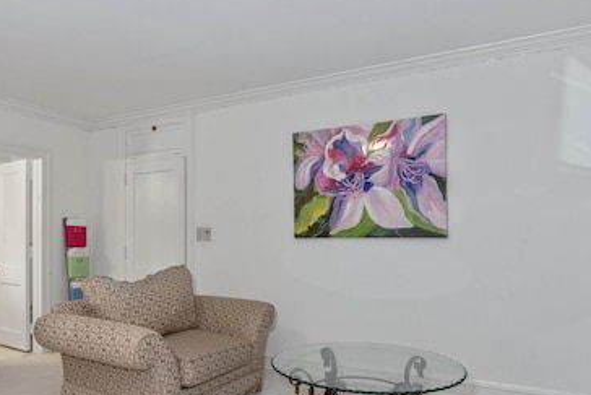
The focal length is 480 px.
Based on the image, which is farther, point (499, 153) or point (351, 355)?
point (499, 153)

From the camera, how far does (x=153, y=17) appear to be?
2.90 meters

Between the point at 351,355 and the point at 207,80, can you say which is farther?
the point at 207,80

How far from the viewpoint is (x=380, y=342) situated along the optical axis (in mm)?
3875

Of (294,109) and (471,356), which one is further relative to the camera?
(294,109)

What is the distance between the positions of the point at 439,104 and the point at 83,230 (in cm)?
370

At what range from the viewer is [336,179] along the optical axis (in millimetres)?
4105

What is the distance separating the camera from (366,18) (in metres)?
3.14

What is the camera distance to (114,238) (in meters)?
5.13

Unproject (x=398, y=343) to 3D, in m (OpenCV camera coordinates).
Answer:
(0.78, 1.14, 3.82)

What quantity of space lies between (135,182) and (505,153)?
3.48 meters

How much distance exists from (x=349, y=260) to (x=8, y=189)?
3673 millimetres

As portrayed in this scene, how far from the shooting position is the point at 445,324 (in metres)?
3.73

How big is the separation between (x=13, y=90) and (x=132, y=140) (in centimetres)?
132

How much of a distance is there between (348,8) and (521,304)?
90.7 inches

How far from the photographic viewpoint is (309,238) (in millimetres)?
4178

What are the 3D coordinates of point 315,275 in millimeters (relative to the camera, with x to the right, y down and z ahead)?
(153, 672, 4147)

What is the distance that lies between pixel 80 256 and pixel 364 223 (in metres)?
3.04

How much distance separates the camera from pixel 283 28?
125 inches

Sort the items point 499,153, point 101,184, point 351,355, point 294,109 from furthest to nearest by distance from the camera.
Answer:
1. point 101,184
2. point 294,109
3. point 499,153
4. point 351,355

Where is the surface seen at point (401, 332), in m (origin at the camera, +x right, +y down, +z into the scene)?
(0.80, 1.05, 3.83)

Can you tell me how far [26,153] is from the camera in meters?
4.50

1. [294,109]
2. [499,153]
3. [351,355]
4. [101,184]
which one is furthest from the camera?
[101,184]
